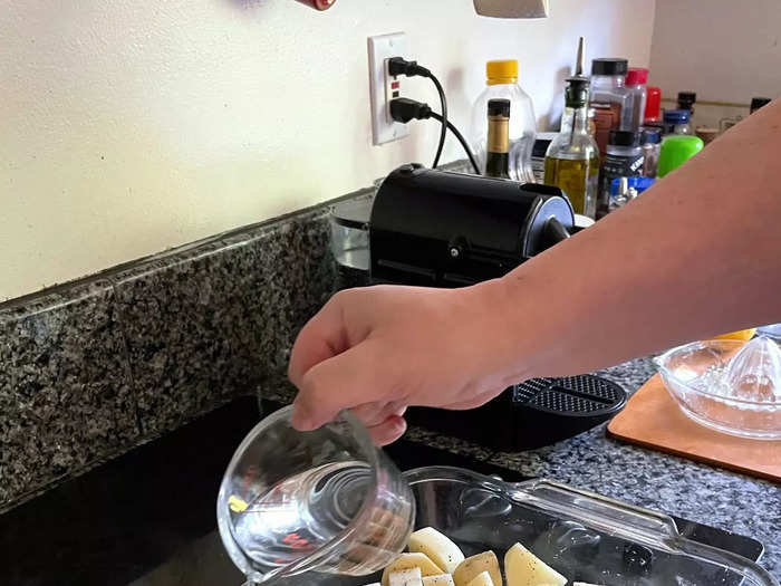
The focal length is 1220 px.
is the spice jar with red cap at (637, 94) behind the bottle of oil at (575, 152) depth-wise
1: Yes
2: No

1

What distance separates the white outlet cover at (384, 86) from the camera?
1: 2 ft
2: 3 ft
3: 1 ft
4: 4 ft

4

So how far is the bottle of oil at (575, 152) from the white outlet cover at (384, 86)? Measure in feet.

1 ft

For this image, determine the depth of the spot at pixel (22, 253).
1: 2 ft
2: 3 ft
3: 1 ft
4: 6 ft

2

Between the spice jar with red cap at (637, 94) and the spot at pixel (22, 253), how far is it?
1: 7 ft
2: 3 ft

2

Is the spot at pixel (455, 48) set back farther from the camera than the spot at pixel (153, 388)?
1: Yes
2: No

1

